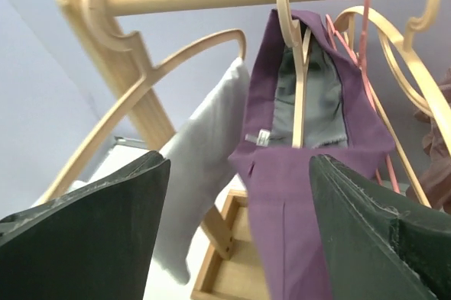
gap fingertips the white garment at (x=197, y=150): 32 centimeters
